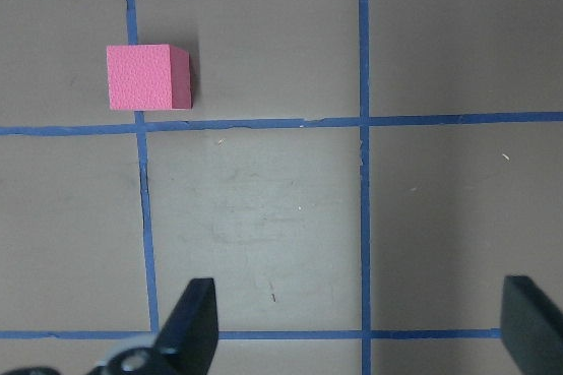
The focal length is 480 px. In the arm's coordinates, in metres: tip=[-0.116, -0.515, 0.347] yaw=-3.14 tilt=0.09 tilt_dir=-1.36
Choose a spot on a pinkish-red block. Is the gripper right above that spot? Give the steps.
Pinkish-red block: pixel (147, 74)
Spot straight below the gripper: (349, 167)
Error right in the image ~ -0.187 m
Error up in the image ~ 0.095 m
Image right, in the arm's axes = (cos(yaw), sin(yaw)) = (cos(-3.14), sin(-3.14)) = (-1.000, -0.002)
Image up, in the arm's axes = (-sin(yaw), cos(yaw)) = (0.002, -1.000)
Move = error right * image right + error up * image up = -0.187 * (-1.000, -0.002) + 0.095 * (0.002, -1.000) = (0.187, -0.095) m
New position = tip + move = (-0.116, -0.515) + (0.187, -0.095) = (0.071, -0.610) m
Length of the move = sqrt(0.187**2 + (-0.095)**2) = 0.210 m
Lined up (within 0.02 m)? 0.210 >= 0.02, so no
